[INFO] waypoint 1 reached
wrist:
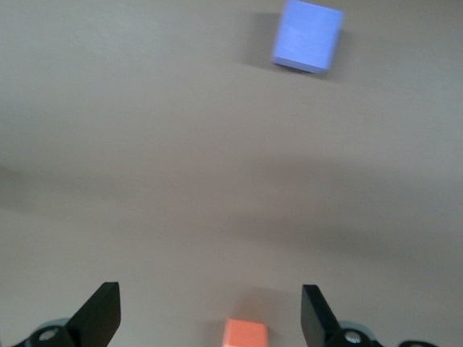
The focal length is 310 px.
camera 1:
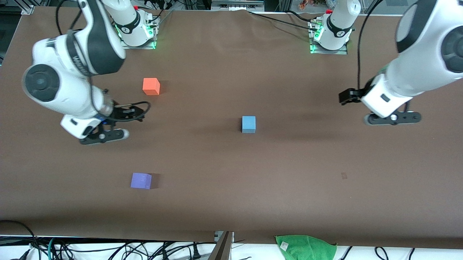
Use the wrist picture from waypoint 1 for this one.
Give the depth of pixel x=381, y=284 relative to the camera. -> 0.466 meters
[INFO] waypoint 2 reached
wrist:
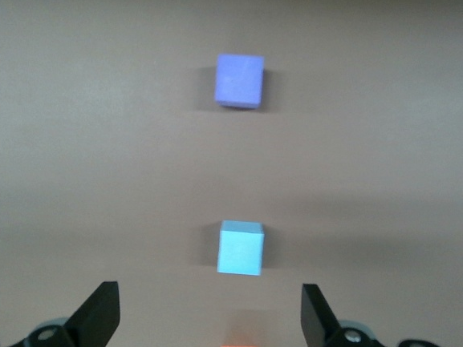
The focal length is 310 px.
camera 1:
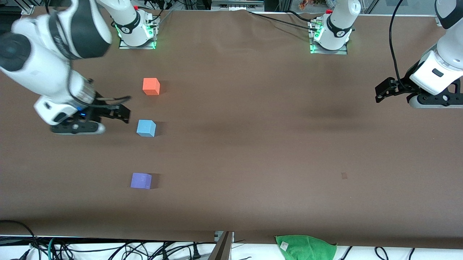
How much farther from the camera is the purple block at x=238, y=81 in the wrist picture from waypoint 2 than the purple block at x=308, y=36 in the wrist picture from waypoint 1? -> 0.074 meters
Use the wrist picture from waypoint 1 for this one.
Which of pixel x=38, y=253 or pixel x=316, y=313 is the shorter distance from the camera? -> Pixel x=316, y=313
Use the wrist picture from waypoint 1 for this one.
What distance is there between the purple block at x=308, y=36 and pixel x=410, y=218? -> 0.294 meters
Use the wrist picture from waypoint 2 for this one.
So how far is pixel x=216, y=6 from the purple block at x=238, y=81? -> 0.133 meters
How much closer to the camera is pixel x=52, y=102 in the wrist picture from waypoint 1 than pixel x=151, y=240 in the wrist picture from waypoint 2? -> 0.072 meters
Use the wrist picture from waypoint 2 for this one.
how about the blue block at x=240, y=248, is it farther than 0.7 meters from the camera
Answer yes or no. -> No
